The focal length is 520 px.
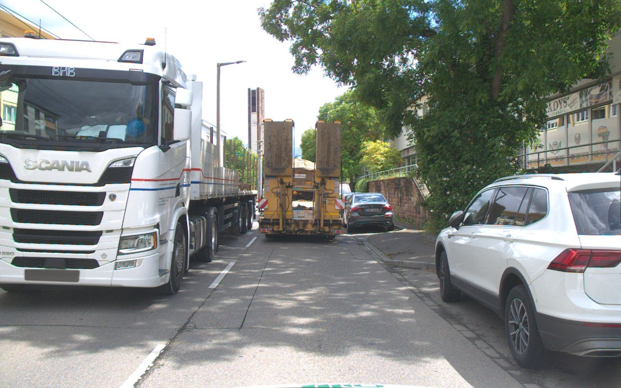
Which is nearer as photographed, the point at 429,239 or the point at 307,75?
the point at 429,239

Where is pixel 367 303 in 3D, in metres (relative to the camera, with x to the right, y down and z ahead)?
(0.72, 1.49, 7.25)

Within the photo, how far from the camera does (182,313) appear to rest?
6.60 metres

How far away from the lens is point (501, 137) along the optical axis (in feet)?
39.6

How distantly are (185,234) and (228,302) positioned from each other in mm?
1410

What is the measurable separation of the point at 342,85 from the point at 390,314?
33.1 feet

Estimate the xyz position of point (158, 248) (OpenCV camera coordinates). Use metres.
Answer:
(-2.08, 0.73, 6.93)

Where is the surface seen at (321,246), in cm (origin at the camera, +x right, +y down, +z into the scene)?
(18, 152, 1496)

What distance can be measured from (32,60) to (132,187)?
2.06m

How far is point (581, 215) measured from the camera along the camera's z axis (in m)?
4.13

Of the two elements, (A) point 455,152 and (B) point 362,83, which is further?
(B) point 362,83

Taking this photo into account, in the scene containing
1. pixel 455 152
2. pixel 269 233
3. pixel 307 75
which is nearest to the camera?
pixel 455 152

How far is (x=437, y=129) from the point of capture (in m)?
12.8

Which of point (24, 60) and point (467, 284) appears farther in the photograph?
point (24, 60)

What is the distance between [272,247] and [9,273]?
813cm

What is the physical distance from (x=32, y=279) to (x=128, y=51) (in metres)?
3.09

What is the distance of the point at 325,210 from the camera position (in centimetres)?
1517

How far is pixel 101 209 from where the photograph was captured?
6727mm

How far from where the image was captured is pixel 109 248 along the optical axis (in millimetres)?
6692

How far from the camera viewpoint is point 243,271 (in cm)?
1014

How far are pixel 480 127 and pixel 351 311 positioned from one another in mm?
7721

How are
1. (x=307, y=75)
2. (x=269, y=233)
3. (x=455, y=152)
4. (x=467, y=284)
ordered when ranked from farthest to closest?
(x=307, y=75), (x=269, y=233), (x=455, y=152), (x=467, y=284)

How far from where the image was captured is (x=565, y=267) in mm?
3948
